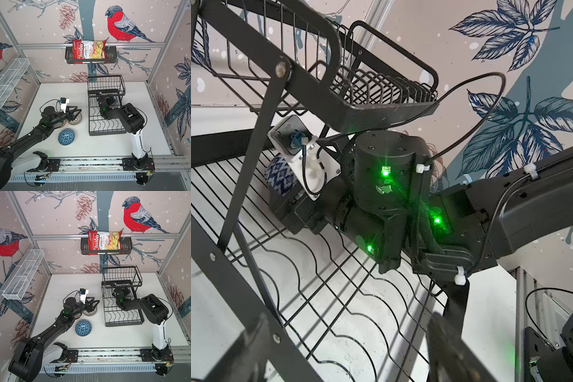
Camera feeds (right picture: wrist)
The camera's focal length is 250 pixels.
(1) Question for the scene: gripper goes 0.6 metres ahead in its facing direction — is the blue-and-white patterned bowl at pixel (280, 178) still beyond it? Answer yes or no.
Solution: no
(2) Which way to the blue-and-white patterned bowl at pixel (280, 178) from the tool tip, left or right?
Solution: left
